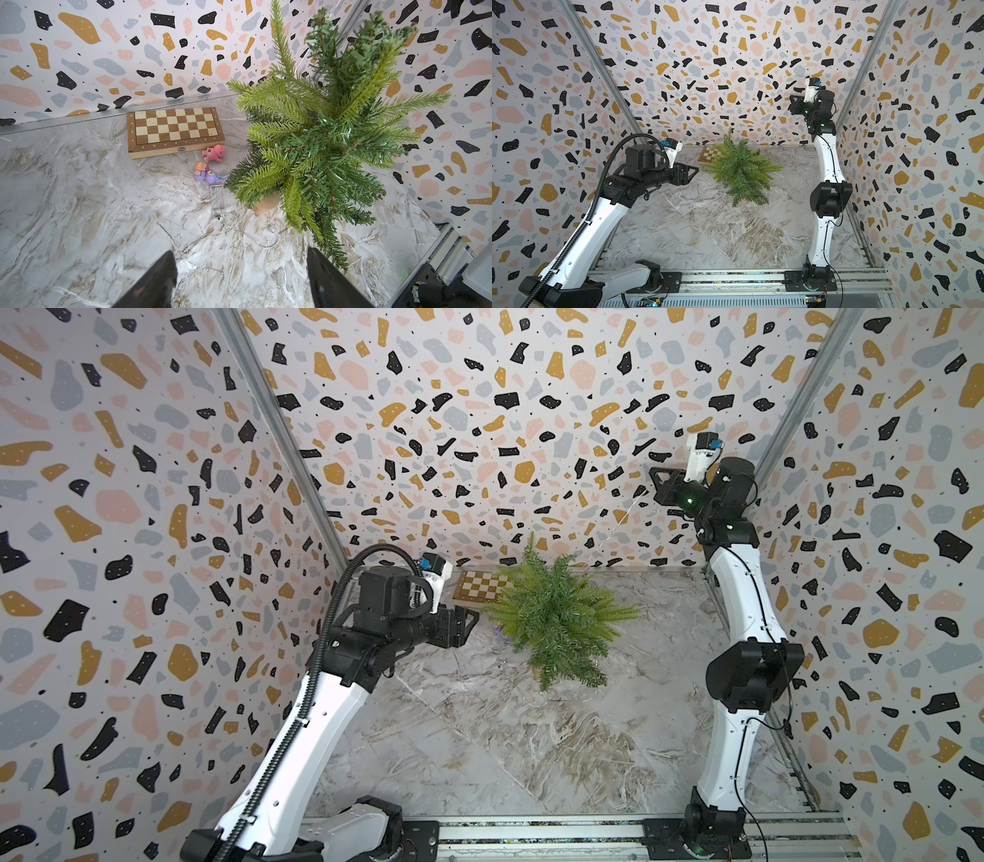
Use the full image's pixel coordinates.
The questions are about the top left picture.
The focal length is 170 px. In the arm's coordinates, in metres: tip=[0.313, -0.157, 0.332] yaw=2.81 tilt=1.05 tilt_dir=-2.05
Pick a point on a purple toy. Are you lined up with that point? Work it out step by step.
Purple toy: at (207, 176)
Going straight down, the gripper lands at: (205, 273)
Error right in the image ≈ -0.019 m
Error up in the image ≈ 0.192 m
Image right, in the arm's axes = (cos(yaw), sin(yaw)) = (cos(2.81), sin(2.81)) = (-0.946, 0.326)
Image up, in the arm's axes = (-sin(yaw), cos(yaw)) = (-0.326, -0.946)
Move = error right × image right + error up × image up = -0.019 × (-0.946, 0.326) + 0.192 × (-0.326, -0.946) = (-0.045, -0.188) m
New position = tip + move = (0.313, -0.157) + (-0.045, -0.188) = (0.268, -0.345) m
Distance to move = √((-0.045)² + (-0.188)²) = 0.193 m
Lined up (within 0.02 m)? 0.193 ≥ 0.02, so no
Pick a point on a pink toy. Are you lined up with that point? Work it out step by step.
Pink toy: at (214, 153)
Going straight down, the gripper lands at: (205, 273)
Error right in the image ≈ -0.009 m (measured in the arm's xy plane; from this camera angle, the point appears right of the landing spot)
Error up in the image ≈ 0.259 m
Image right, in the arm's axes = (cos(yaw), sin(yaw)) = (cos(2.81), sin(2.81)) = (-0.946, 0.326)
Image up, in the arm's axes = (-sin(yaw), cos(yaw)) = (-0.326, -0.946)
Move = error right × image right + error up × image up = -0.009 × (-0.946, 0.326) + 0.259 × (-0.326, -0.946) = (-0.076, -0.248) m
New position = tip + move = (0.313, -0.157) + (-0.076, -0.248) = (0.237, -0.405) m
Distance to move = √((-0.076)² + (-0.248)²) = 0.259 m
Lined up (within 0.02 m)? 0.259 ≥ 0.02, so no
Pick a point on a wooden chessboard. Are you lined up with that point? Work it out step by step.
Wooden chessboard: at (175, 131)
Going straight down, the gripper lands at: (205, 273)
Error right in the image ≈ -0.116 m
Error up in the image ≈ 0.303 m
Image right, in the arm's axes = (cos(yaw), sin(yaw)) = (cos(2.81), sin(2.81)) = (-0.946, 0.326)
Image up, in the arm's axes = (-sin(yaw), cos(yaw)) = (-0.326, -0.946)
Move = error right × image right + error up × image up = -0.116 × (-0.946, 0.326) + 0.303 × (-0.326, -0.946) = (0.011, -0.324) m
New position = tip + move = (0.313, -0.157) + (0.011, -0.324) = (0.324, -0.481) m
Distance to move = √(0.011² + (-0.324)²) = 0.324 m
Lined up (within 0.02 m)? 0.324 ≥ 0.02, so no
